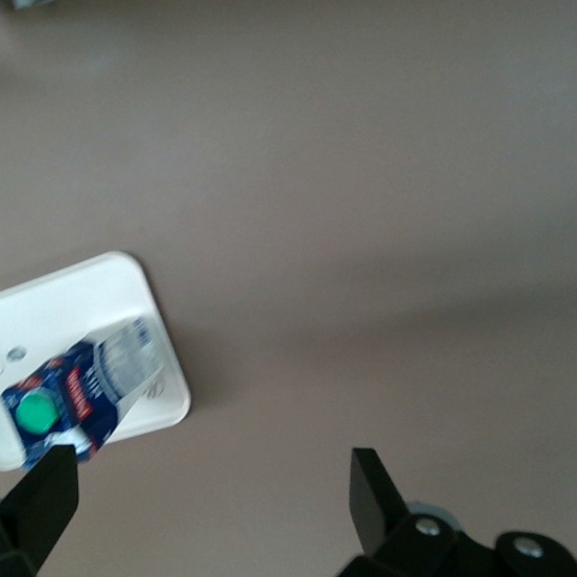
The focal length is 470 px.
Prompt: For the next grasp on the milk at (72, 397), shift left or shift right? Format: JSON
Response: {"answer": "left"}

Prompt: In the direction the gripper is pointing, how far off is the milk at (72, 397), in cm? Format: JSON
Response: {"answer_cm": 23.0}

